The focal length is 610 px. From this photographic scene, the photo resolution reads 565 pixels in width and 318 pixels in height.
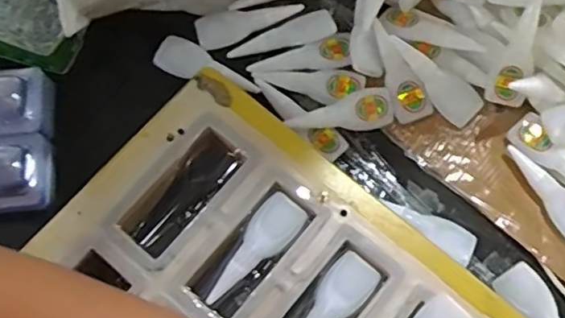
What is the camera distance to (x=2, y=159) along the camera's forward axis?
17.08 inches

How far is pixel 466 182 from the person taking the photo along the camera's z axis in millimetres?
457

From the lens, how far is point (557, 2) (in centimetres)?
45.6

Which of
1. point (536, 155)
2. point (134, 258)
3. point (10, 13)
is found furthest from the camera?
point (10, 13)

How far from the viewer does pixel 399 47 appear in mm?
465

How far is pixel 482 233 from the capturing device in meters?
0.447

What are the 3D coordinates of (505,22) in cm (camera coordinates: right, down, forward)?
(17.0, -10.4, 46.4)

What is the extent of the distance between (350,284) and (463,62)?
0.194m

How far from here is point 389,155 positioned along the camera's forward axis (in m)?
0.464

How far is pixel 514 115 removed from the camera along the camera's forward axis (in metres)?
0.459

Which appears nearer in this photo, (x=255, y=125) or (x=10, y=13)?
(x=255, y=125)

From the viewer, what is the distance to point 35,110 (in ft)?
1.489

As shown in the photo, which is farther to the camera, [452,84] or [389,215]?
[452,84]

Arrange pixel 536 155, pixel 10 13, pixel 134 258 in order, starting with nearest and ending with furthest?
pixel 134 258
pixel 536 155
pixel 10 13

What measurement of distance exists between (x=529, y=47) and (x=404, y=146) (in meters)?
0.114

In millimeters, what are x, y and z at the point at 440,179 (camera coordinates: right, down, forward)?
(119, 15, 459)

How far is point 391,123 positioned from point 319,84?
2.50 inches

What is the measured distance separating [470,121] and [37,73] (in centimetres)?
33.2

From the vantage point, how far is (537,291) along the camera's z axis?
1.393 ft

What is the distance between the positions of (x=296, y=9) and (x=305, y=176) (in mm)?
152

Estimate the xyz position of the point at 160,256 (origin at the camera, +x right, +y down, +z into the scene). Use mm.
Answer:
(-80, 64, 401)

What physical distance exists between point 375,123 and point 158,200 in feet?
0.564
